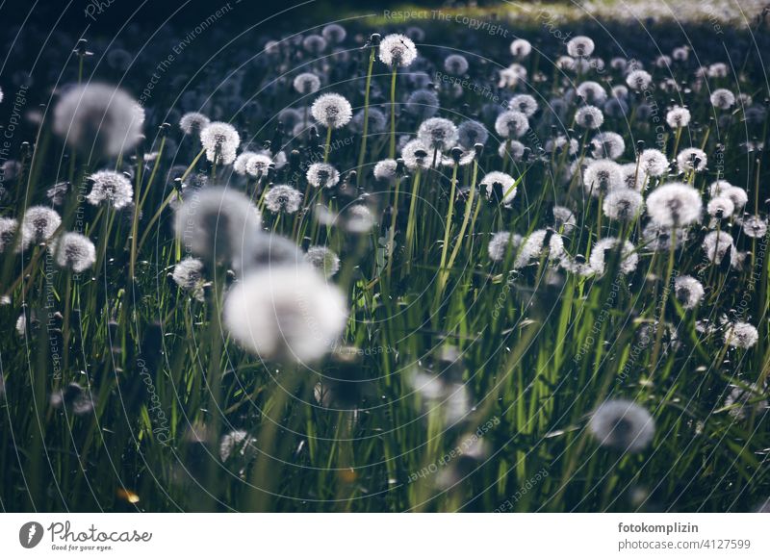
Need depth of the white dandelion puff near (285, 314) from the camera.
16.9 in
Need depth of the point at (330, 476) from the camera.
16.3 in
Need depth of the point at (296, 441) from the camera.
16.4 in
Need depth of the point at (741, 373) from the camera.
18.5 in
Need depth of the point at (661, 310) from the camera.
18.3 in
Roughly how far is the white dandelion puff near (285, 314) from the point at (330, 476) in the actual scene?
2.4 in
